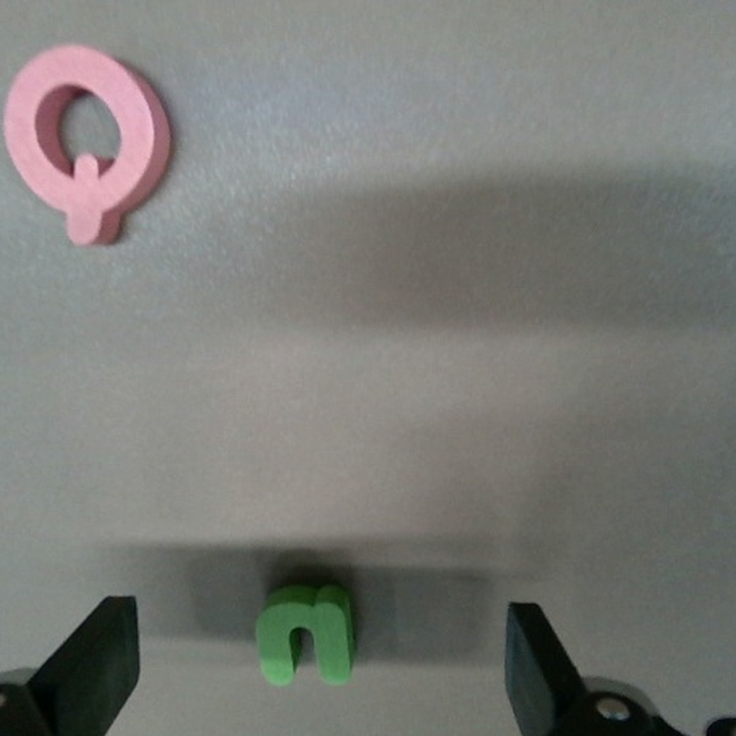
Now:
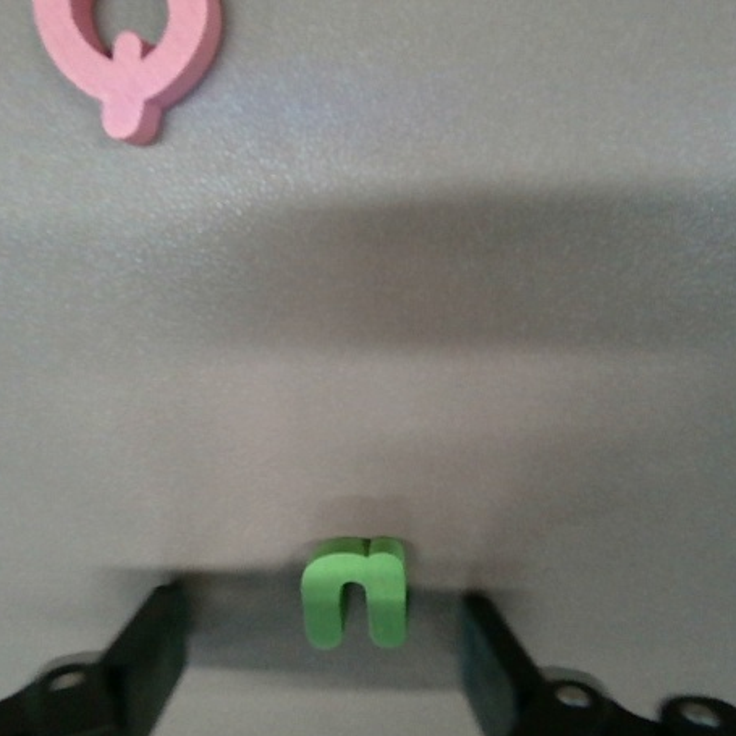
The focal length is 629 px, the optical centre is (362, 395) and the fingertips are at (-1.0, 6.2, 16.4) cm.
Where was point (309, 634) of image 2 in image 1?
[264, 671]
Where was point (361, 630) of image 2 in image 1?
[311, 668]
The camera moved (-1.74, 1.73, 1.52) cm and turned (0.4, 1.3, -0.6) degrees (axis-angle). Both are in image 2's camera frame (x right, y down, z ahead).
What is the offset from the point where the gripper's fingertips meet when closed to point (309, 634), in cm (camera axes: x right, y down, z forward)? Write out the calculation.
Same point in image 1: (264, 671)
Lens distortion: small
Corrected for the turn = (264, 671) rotated by (-0.4, -1.3, 0.6) degrees = (246, 676)
Parallax in x = 246 − 309 = -63 px
Pixels from centre = 246 − 362 = -116 px
Depth = (focal length × move right − pixels from centre × move ahead) / parallax = (629 × (-1.74) − (-116) × 1.52) / (-63) = (-1094.46 − (-176.32)) / (-63) = -918.14 / (-63) = 14.6 cm
Right of the camera = (x − centre x) × depth / focal length = (309 − 362) × 14.6 / 629 = -1.2 cm
Down from the camera = (y − centre y) × depth / focal length = (634 − 395) × 14.6 / 629 = 5.5 cm
Offset = (right, down, depth) − fingertips = (-1.2, 5.5, 14.6) − (-1.0, 6.2, 16.4) = (-0.2, -0.7, -1.8) cm
Would closing now pinch that exact spot? yes
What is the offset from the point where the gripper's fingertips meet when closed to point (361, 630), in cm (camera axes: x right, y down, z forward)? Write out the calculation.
Same point in image 1: (311, 668)
Lens distortion: small
Corrected for the turn = (311, 668) rotated by (-0.4, -1.3, 0.6) degrees = (294, 673)
Parallax in x = 294 − 361 = -67 px
Pixels from centre = 294 − 362 = -68 px
Depth = (focal length × move right − pixels from centre × move ahead) / parallax = (629 × (-1.74) − (-68) × 1.52) / (-67) = (-1094.46 − (-103.36)) / (-67) = -991.1 / (-67) = 14.8 cm
Right of the camera = (x − centre x) × depth / focal length = (361 − 362) × 14.8 / 629 = 0.0 cm
Down from the camera = (y − centre y) × depth / focal length = (630 − 395) × 14.8 / 629 = 5.5 cm
Offset = (right, down, depth) − fingertips = (0.0, 5.5, 14.8) − (-1.0, 6.2, 16.4) = (1.0, -0.7, -1.6) cm
Would closing now pinch that exact spot? yes
